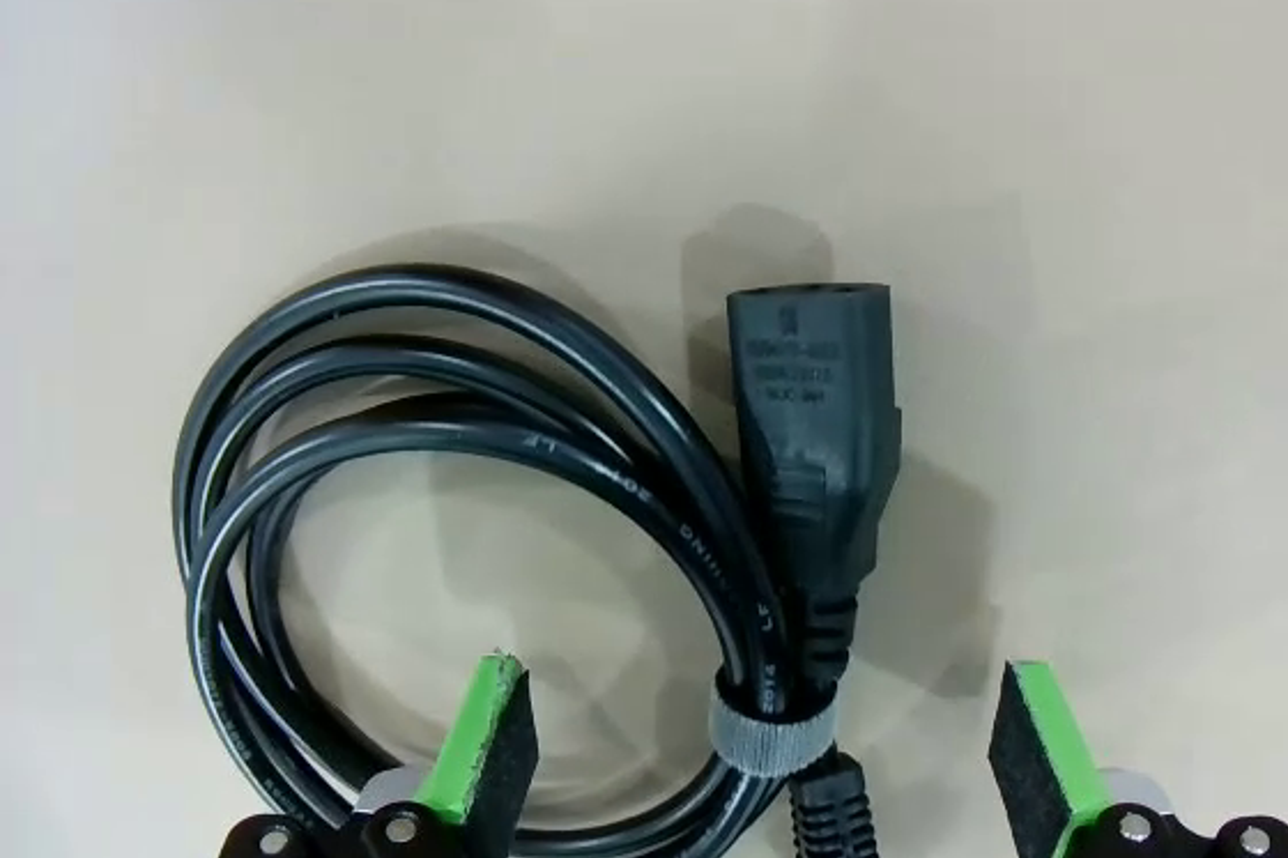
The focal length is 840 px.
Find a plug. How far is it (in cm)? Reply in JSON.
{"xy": [810, 346], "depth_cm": 11.0}
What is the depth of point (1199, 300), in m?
0.13
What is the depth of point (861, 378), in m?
0.11
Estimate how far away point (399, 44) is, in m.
0.11
